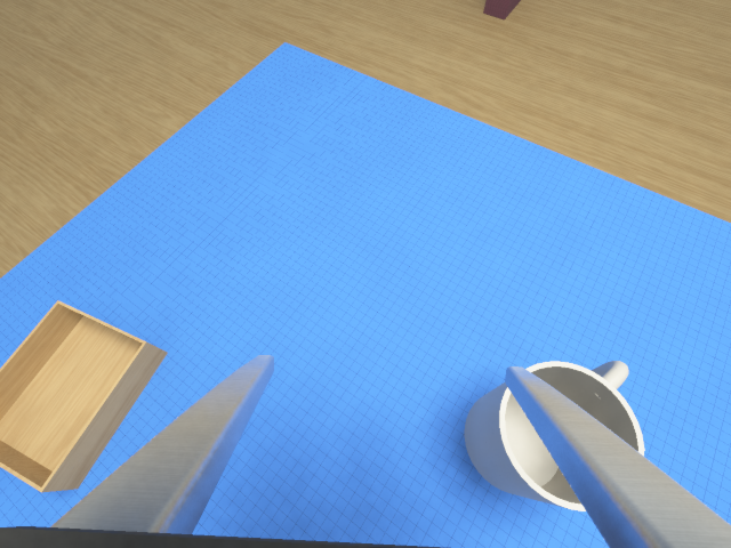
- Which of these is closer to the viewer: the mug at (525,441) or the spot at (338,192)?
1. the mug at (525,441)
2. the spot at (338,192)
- 1
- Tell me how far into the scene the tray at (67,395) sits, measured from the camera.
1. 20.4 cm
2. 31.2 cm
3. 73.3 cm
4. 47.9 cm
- 2
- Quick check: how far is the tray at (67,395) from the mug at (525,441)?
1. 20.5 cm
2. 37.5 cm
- 2
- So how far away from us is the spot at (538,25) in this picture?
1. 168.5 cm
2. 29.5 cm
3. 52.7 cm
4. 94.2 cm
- 1
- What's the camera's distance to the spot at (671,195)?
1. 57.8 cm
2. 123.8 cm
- 2
